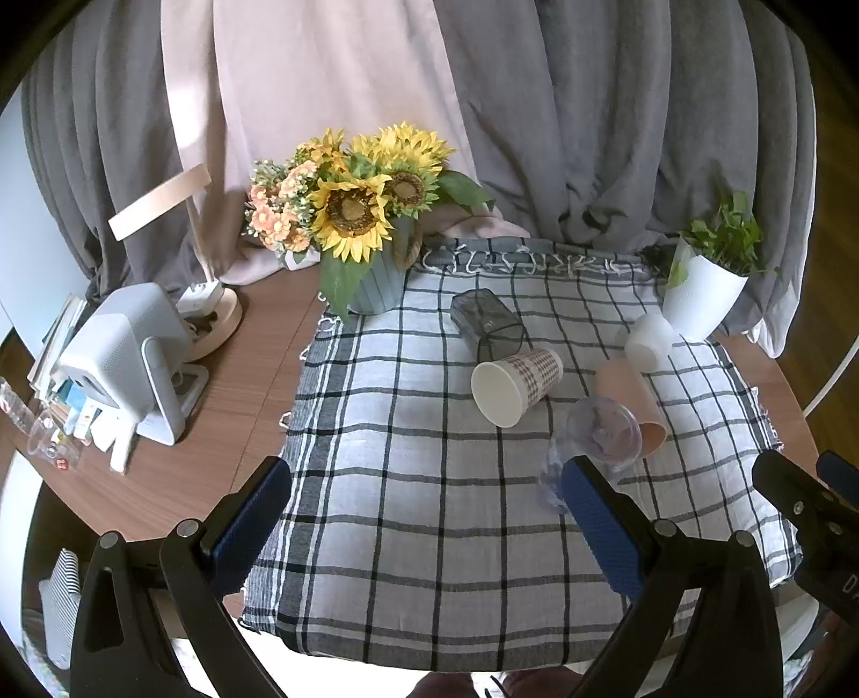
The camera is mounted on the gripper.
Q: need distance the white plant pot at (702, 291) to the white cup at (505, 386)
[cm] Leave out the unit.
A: 37.3
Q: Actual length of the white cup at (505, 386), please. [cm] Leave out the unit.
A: 9.9
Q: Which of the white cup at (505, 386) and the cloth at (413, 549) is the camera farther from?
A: white cup
